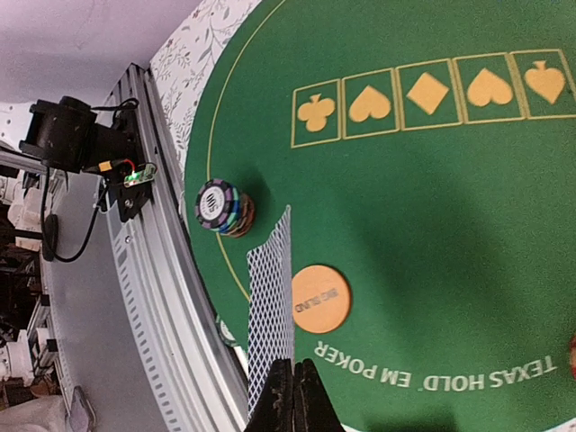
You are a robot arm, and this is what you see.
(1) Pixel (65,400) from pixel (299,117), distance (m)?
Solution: 0.741m.
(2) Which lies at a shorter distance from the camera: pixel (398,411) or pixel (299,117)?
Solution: Pixel (398,411).
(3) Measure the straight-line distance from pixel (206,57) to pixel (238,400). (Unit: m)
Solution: 0.383m.
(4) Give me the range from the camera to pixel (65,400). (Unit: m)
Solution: 0.466m.
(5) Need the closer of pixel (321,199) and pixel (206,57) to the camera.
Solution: Pixel (321,199).
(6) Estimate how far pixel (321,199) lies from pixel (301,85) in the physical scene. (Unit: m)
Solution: 0.105m.
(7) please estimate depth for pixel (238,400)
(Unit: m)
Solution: 0.240m.
